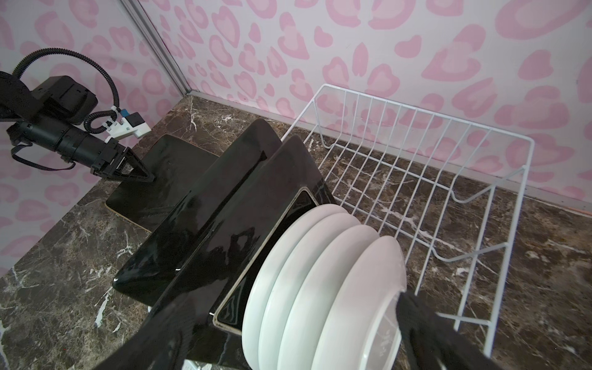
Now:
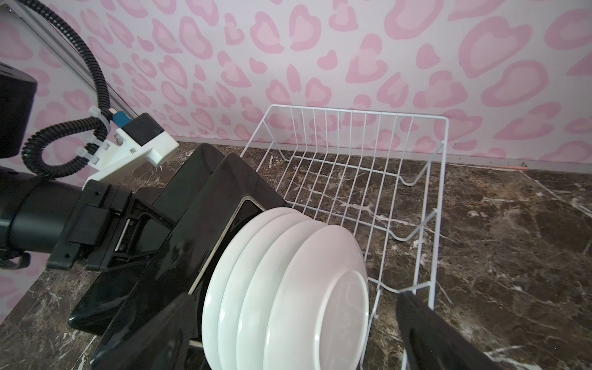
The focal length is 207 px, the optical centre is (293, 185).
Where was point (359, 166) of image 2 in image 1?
[407, 170]
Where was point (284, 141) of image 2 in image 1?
[327, 126]
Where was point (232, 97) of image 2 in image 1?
[283, 67]
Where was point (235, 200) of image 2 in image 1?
[293, 189]
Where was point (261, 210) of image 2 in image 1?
[314, 204]
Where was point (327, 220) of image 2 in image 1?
[364, 222]
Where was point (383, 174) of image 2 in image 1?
[433, 185]
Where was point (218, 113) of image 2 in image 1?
[263, 81]
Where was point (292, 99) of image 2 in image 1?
[350, 82]
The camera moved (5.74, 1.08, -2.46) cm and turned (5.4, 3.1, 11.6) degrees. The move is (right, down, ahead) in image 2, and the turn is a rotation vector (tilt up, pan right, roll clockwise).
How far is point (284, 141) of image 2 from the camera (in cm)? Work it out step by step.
Match in image 1: (327, 126)
Lens distortion: small
With the camera's turn undone = (327, 126) rotated by (-5.4, -3.1, -11.6) degrees = (305, 142)
Parallax in x = 305 − 284 = 21 px
Pixels from centre = 305 − 293 = 12 px
Depth = (focal length × move right − pixels from centre × move ahead) ÷ parallax = (207 × 5.74 − 12 × (-2.46)) ÷ 21 = (1188.18 − (-29.52)) ÷ 21 = 1217.7 ÷ 21 = 58.0 cm
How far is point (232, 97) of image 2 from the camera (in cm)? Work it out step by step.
Match in image 1: (283, 67)
Lens distortion: small, but non-square pixels can throw off triangulation
Depth by eye ≈ 50.6 cm
